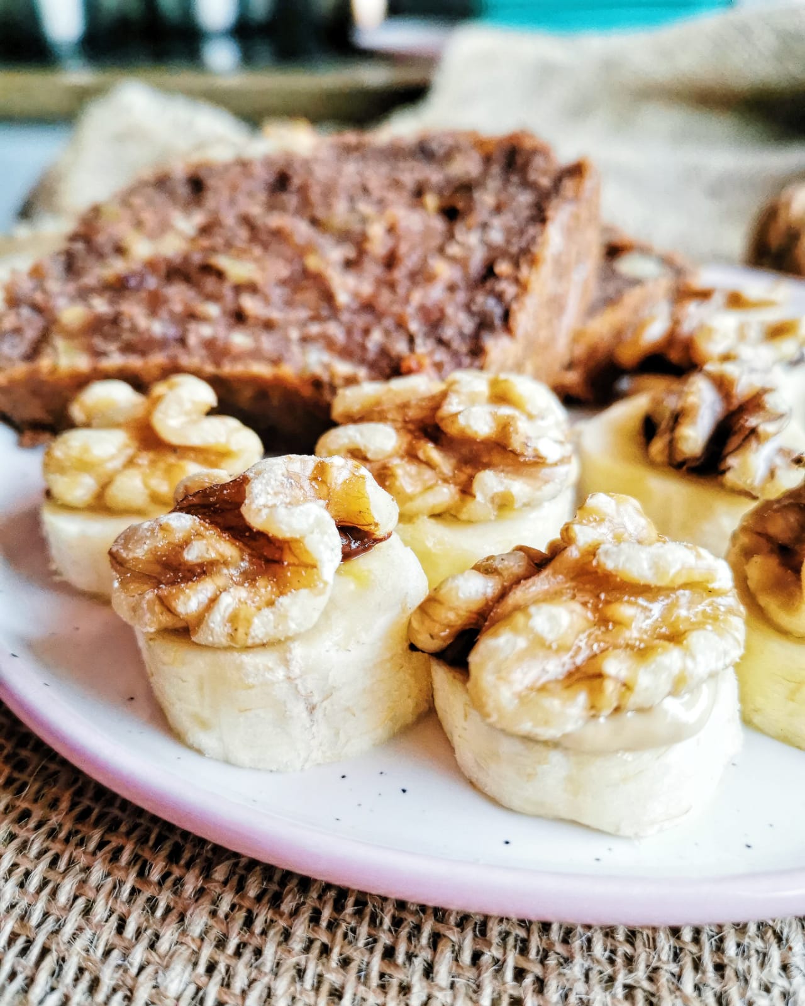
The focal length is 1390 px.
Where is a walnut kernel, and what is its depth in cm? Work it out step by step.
Pixel: (457, 441)
Endpoints: (326, 432), (571, 455)
Size in the image = √((571 - 326)² + (455 - 432)²) = 246 px
Physical size ≈ 3.0 cm
Depth = focal length · physical size / size in the image = 1390 · 3.0 / 246 = 17.0 cm
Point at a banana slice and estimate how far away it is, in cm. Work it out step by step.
Pixel: (590, 671)
Endpoints: (436, 590), (738, 747)
Size in the image = √((738 - 436)² + (747 - 590)²) = 340 px
Physical size ≈ 3.5 cm
Depth = focal length · physical size / size in the image = 1390 · 3.5 / 340 = 14.3 cm
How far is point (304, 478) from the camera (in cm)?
15.3
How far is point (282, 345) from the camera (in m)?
0.209
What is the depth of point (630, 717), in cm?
13.7
